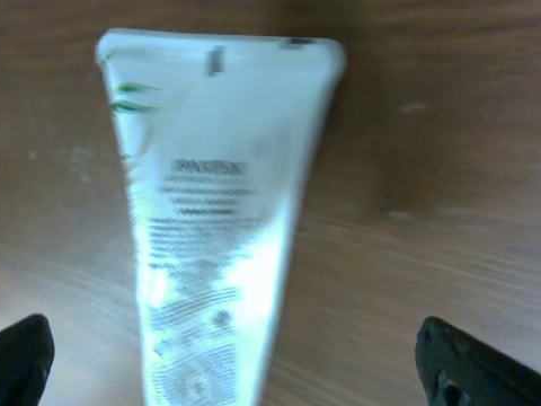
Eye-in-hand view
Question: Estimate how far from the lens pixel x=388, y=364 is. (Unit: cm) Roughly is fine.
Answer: 15

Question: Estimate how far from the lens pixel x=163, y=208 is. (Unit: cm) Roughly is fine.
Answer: 12

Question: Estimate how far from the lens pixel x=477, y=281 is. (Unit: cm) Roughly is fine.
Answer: 13

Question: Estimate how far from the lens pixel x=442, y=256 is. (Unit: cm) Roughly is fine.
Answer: 13

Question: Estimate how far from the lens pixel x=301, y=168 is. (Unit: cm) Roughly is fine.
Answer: 13

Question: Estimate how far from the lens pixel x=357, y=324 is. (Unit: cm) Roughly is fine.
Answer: 15

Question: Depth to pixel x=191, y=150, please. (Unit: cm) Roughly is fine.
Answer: 11

